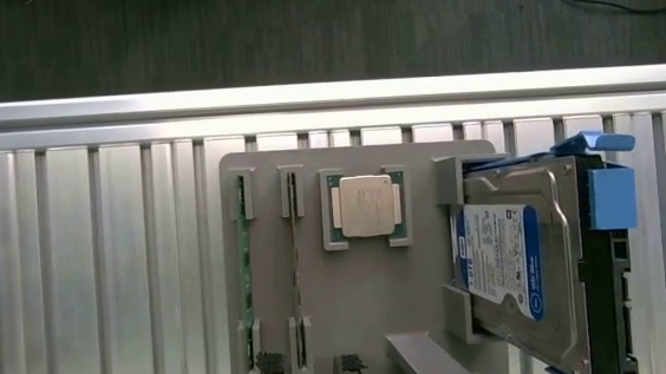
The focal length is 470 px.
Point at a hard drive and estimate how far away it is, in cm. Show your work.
Location: (543, 269)
Opposite edges: (534, 157), (549, 365)
Size in the image = sqrt((549 - 534)^2 + (365 - 157)^2) = 209 px
Actual size ≈ 10.3 cm
Depth = focal length * actual size / size in the image = 470 * 10.3 / 209 = 23.2 cm
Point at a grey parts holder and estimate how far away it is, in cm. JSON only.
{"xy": [367, 290], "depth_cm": 34.3}
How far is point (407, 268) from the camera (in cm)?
34.5
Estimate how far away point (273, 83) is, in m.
1.19
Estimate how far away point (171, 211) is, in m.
0.35
